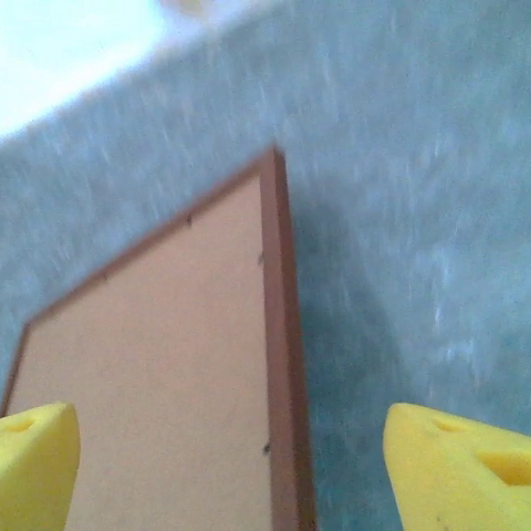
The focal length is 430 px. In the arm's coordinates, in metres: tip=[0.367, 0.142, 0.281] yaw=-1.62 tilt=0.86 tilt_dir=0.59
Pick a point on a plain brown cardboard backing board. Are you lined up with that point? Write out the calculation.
Plain brown cardboard backing board: pixel (174, 351)
Going straight down, the gripper lands at: (446, 371)
Offset right in the picture ≈ -0.166 m
Offset up in the picture ≈ 0.015 m
Picture right, in the arm's axes = (cos(yaw), sin(yaw)) = (cos(-1.62), sin(-1.62)) = (-0.049, -0.999)
Picture up, in the arm's axes = (-sin(yaw), cos(yaw)) = (0.999, -0.049)
Move = offset right * picture right + offset up * picture up = -0.166 * (-0.049, -0.999) + 0.015 * (0.999, -0.049) = (0.023, 0.165) m
Goal = tip + move = (0.367, 0.142) + (0.023, 0.165) = (0.390, 0.307) m
Length of the move = sqrt(0.023^2 + 0.165^2) = 0.167 m
Lined up (within 0.02 m)? 0.167 >= 0.02, so no
